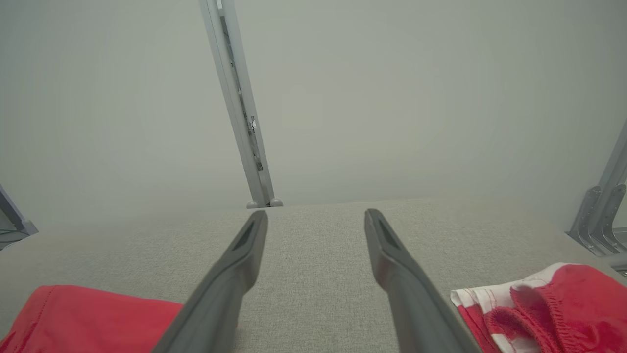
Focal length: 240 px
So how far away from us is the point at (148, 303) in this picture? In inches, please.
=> The depth is 9.2 inches.
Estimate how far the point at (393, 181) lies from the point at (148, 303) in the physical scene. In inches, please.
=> I get 25.7 inches.
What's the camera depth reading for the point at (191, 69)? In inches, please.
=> It's 24.9 inches away.
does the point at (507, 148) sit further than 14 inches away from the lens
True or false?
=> True.
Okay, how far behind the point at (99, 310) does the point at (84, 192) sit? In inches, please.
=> 24.8 inches, approximately.
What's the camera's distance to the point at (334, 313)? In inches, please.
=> Close to 9.6 inches.
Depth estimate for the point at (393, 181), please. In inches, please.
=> It's roughly 28.6 inches from the lens.
